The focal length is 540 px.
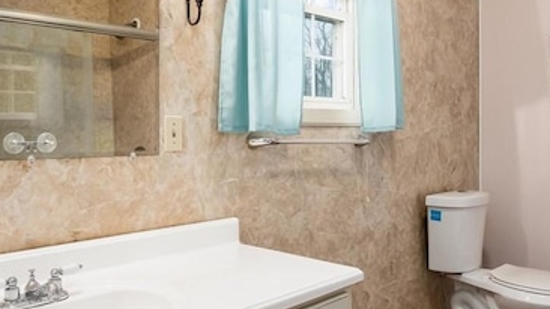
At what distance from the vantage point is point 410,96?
9.14 feet

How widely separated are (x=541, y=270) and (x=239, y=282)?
7.13 feet

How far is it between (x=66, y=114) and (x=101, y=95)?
0.12 metres

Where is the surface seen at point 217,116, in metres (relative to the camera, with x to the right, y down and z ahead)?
(-0.20, -0.13, 1.87)

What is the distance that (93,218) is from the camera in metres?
1.56

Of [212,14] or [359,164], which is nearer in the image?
[212,14]

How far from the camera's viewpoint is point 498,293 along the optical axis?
8.59 feet

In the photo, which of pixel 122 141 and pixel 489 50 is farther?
pixel 489 50

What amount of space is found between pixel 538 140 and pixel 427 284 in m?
1.08

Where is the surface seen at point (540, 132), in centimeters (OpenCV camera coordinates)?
(155, -13, 317)

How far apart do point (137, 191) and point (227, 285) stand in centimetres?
47

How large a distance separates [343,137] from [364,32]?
468 mm

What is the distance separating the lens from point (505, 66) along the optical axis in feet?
10.8

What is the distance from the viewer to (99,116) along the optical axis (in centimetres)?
159

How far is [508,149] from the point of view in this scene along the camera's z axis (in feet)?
10.8

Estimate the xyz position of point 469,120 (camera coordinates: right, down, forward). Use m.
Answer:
(1.18, -0.21, 3.30)

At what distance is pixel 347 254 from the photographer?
2445 mm

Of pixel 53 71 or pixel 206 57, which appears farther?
pixel 206 57

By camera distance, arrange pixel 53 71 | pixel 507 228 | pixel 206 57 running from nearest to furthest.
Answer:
pixel 53 71 → pixel 206 57 → pixel 507 228

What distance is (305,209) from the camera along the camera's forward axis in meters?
2.24

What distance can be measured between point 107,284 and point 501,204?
8.72 ft

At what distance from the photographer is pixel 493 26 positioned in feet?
10.9

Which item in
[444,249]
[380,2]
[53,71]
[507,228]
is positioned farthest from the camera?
[507,228]
